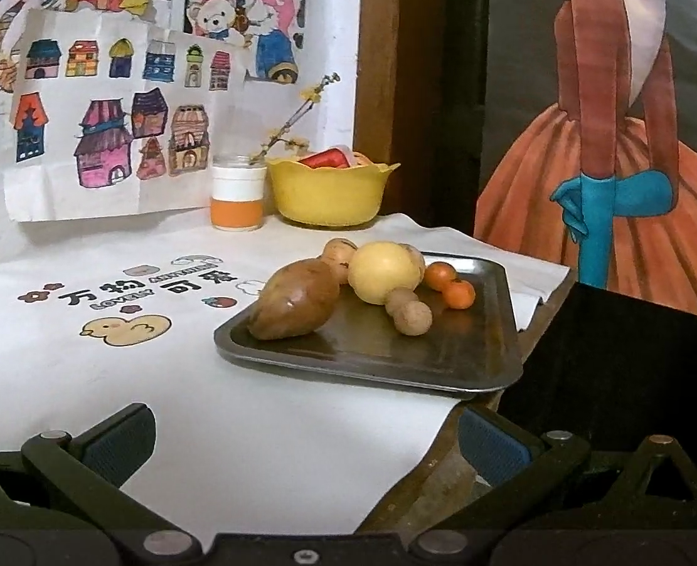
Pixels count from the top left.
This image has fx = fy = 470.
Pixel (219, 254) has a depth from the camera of 538 mm.
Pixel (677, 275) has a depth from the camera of 743 mm.
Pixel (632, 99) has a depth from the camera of 716 mm.
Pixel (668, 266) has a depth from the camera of 752 mm.
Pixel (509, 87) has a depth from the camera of 847 mm.
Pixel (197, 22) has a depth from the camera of 566 mm.
